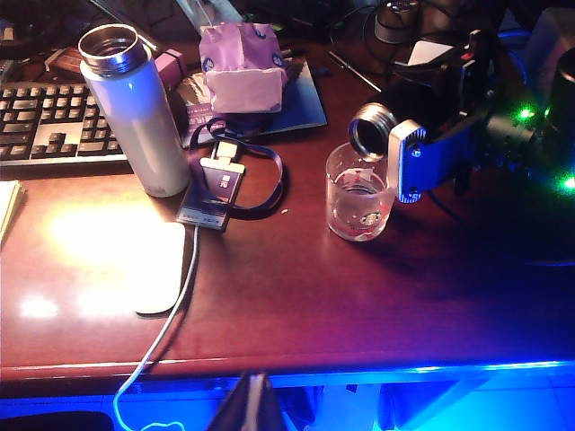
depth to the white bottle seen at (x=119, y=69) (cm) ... 36.9
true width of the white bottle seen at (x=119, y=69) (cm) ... 6.4
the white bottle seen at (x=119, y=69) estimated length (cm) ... 20.6
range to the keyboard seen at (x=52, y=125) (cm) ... 55.7
